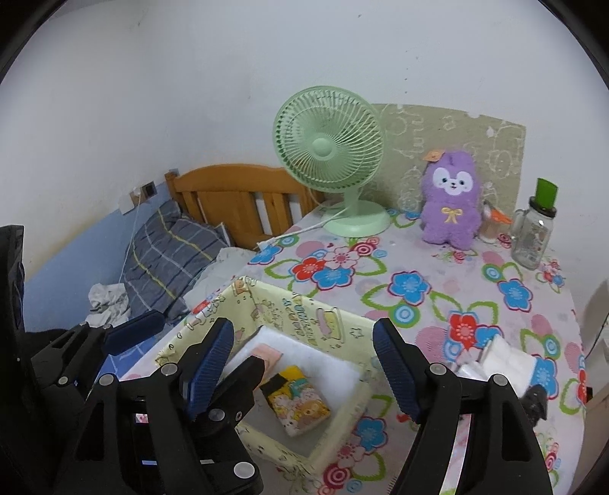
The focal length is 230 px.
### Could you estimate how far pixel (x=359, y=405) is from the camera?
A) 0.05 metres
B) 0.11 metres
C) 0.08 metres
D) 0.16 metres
D) 0.16 metres

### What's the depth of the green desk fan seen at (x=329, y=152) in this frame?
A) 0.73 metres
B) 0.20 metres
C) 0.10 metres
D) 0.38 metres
D) 0.38 metres

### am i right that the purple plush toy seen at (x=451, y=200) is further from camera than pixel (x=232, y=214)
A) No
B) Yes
A) No

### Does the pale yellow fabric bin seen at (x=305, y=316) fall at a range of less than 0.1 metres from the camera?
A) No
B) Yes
A) No

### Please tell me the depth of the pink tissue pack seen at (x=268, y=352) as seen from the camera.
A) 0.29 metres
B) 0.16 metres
A) 0.29 metres

